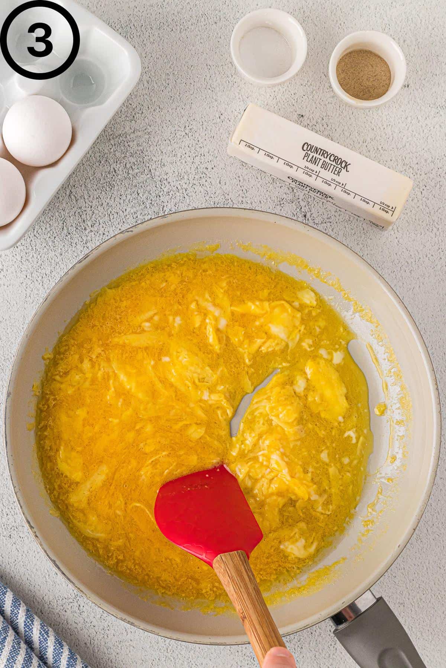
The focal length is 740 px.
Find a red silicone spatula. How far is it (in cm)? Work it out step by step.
Location: (220, 542)
Opposite edges: (186, 476), (275, 647)
Size in pixels = √((275 - 186)² + (647 - 476)²) = 193 px
Real size ≈ 11.5 cm
Depth = focal length × real size / size in pixels = 740 × 11.5 / 193 = 44.1 cm
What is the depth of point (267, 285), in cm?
50.1
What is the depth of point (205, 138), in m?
0.509
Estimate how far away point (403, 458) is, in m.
0.500
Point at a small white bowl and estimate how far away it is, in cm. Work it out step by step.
Location: (378, 48)
Opposite edges: (348, 103), (386, 35)
Size in pixels = √((386 - 348)² + (103 - 35)²) = 78 px
Real size ≈ 5.3 cm
Depth = focal length × real size / size in pixels = 740 × 5.3 / 78 = 50.3 cm
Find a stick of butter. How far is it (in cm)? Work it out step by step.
Location: (319, 166)
Opposite edges: (236, 127), (402, 206)
Size in pixels = √((402 - 236)² + (206 - 127)²) = 184 px
Real size ≈ 12.1 cm
Depth = focal length × real size / size in pixels = 740 × 12.1 / 184 = 48.7 cm
